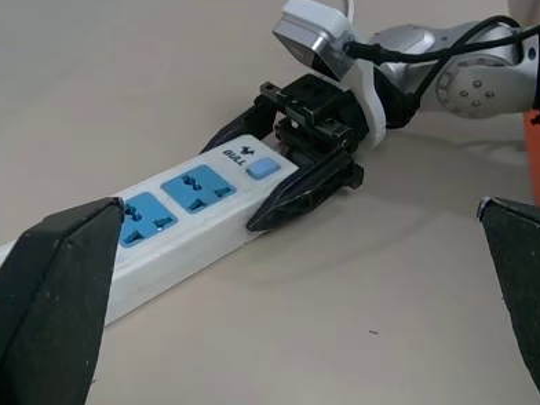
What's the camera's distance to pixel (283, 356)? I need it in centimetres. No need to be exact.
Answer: 28 centimetres.
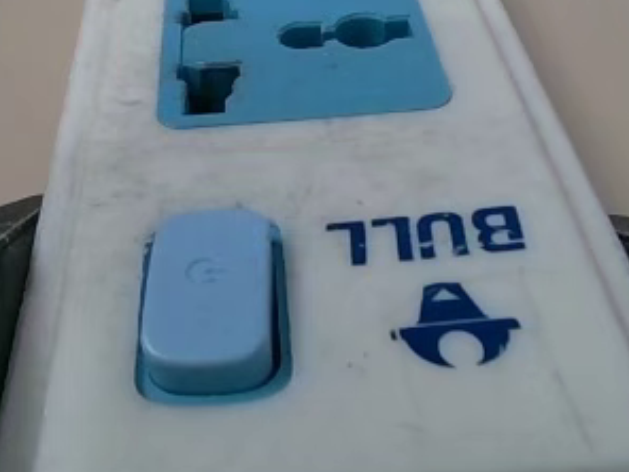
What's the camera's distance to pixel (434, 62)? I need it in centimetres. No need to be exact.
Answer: 10 centimetres.
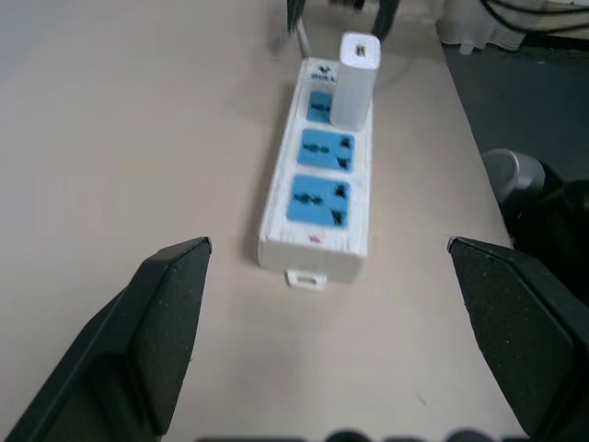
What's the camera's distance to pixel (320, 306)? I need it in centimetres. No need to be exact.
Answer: 20 centimetres.
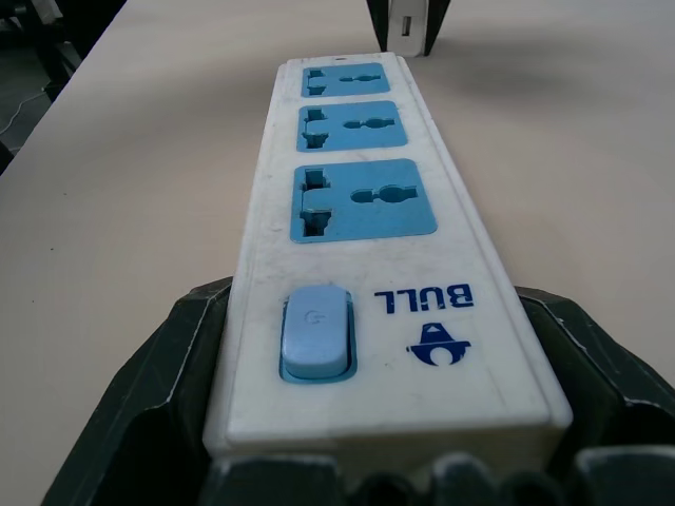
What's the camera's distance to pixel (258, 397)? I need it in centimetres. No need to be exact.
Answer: 6 centimetres.
